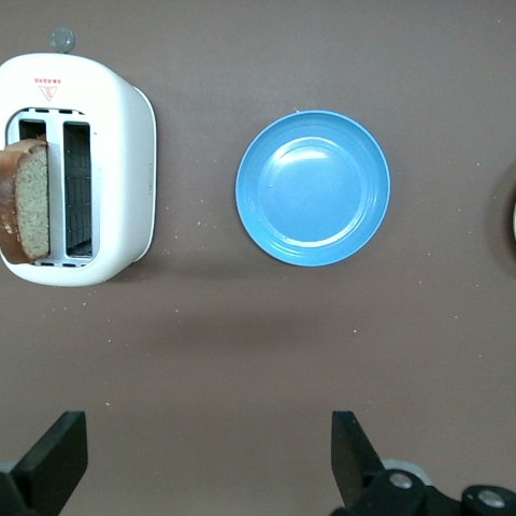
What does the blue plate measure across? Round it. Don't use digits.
Twenty centimetres.

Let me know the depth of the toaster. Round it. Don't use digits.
Thirty-eight centimetres.

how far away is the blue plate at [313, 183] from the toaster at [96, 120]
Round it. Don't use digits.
Twenty-eight centimetres.

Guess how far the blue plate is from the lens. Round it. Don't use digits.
Fifty-five centimetres.

